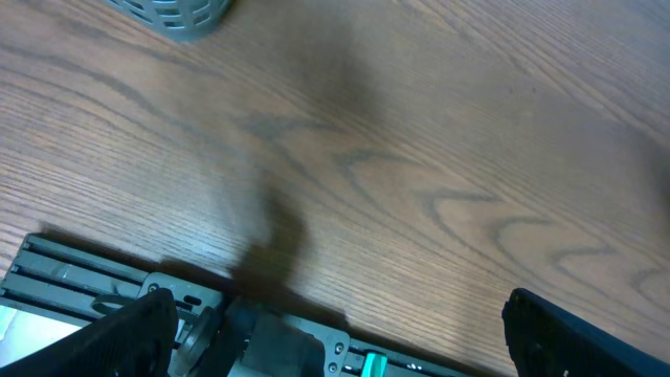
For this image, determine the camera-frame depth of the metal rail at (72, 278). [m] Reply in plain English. I'd estimate 0.291 meters.
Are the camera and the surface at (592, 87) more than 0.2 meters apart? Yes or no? Yes.
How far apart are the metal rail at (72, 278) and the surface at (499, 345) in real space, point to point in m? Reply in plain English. Around 0.453 meters.
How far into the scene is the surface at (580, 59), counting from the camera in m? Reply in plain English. Roughly 0.477 meters.
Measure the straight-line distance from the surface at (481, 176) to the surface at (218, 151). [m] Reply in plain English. 0.309 meters
